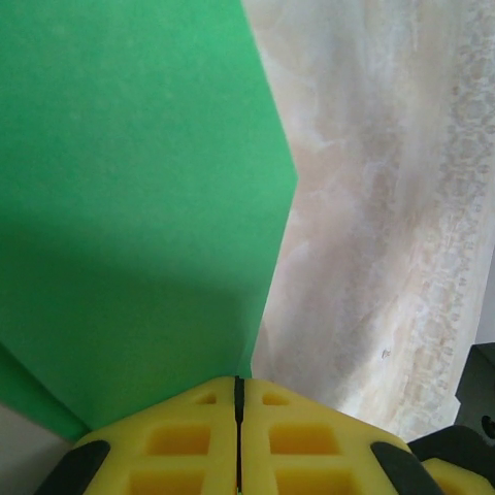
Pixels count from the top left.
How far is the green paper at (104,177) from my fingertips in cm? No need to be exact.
Around 6 cm to the green paper at (104,177).
